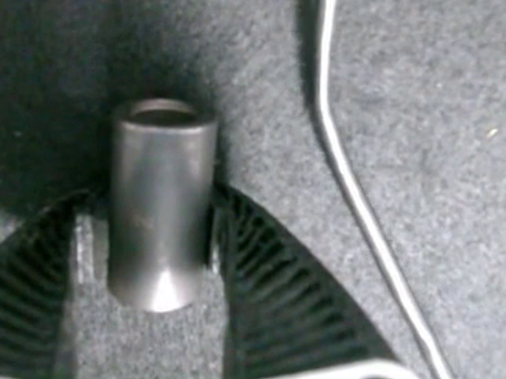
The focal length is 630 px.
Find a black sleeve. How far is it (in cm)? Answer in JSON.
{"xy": [163, 199], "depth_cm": 10.6}
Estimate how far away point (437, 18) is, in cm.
11.5
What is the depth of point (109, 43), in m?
0.114
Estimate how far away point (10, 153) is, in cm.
12.0
